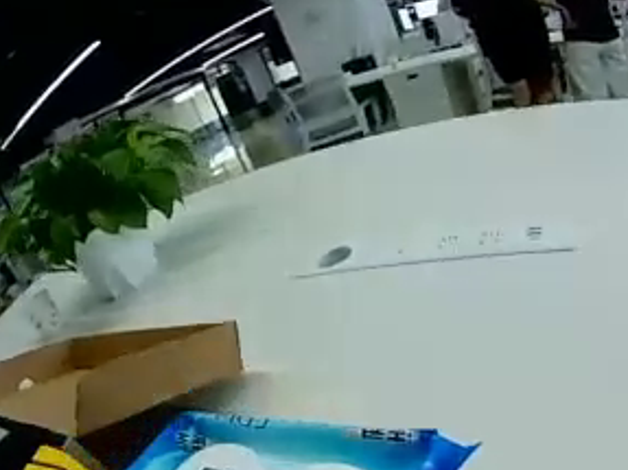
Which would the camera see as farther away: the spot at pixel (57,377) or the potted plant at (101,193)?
The potted plant at (101,193)
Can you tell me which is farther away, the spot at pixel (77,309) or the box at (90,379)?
The spot at pixel (77,309)
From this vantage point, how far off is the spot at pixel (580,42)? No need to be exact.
210 centimetres
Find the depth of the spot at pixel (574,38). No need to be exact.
213 centimetres
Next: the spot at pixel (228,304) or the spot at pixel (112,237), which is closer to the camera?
The spot at pixel (228,304)
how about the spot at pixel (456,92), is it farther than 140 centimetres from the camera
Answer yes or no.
Yes
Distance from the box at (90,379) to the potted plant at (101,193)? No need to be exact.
52 centimetres
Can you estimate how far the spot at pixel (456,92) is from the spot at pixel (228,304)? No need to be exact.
293 centimetres
